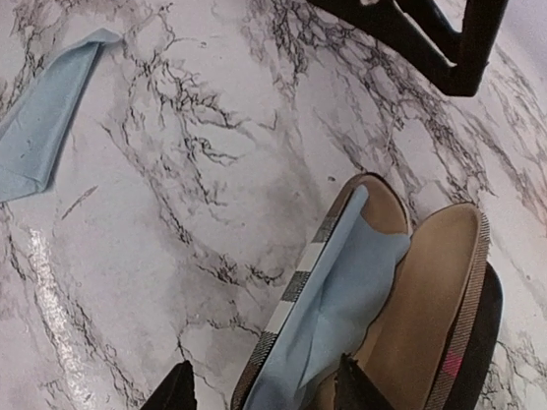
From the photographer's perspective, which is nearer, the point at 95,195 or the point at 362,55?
the point at 95,195

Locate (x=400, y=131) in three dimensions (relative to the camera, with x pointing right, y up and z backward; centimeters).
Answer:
(10.1, 5.8, -25.3)

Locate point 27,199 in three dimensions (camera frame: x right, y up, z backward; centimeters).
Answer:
(-15.1, 0.4, -17.1)

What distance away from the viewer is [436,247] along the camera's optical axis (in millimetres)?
168

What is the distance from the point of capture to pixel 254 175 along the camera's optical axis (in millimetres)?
210

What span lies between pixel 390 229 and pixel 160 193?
0.141 m

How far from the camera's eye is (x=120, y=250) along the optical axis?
17.5cm

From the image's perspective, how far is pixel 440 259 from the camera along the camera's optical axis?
0.159 m

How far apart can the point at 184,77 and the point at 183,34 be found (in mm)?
48

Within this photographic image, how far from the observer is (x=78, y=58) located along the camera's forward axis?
20.4 cm

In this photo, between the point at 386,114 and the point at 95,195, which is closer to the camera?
the point at 95,195

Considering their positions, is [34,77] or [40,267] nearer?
[40,267]

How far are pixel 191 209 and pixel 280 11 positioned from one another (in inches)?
8.18

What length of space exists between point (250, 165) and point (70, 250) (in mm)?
121

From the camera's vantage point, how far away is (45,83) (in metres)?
0.194

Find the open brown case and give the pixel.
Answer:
[427, 308]

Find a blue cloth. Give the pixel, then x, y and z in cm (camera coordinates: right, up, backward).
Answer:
(334, 298), at (3.0, -4.6, -16.3)

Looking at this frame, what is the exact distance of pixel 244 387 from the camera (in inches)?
5.06

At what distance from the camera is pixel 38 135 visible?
0.183 m
